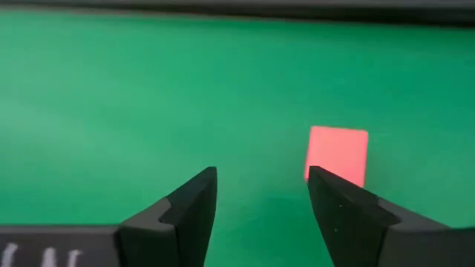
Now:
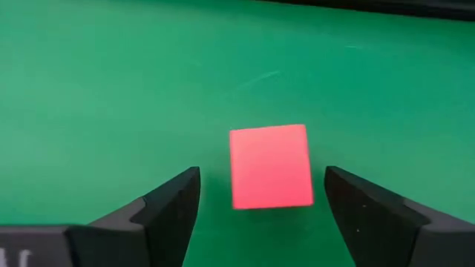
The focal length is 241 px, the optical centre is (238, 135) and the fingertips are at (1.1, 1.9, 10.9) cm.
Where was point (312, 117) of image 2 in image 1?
[373, 119]
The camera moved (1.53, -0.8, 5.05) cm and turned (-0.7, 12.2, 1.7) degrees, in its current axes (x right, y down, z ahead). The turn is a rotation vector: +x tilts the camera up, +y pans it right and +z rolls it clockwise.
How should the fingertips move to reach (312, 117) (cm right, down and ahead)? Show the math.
Match in image 1: (373, 119)
Lens distortion: small
Corrected for the turn = (373, 119) rotated by (0.7, -12.2, -1.7) degrees = (312, 115)
Parallax in y = 115 - 117 = -2 px, too small to triangulate
Estimated depth: about 12.4 cm
Right of the camera = (x - centre x) * depth / focal length = (312 - 238) * 12.4 / 241 = 3.8 cm
Down from the camera = (y - centre y) * depth / focal length = (117 - 135) * 12.4 / 241 = -0.9 cm
From the fingertips = (right, down, depth) - fingertips = (3.8, -0.9, 12.4) - (1.1, 1.9, 10.9) = (2.7, -2.8, 1.5) cm
Between the fingers? no
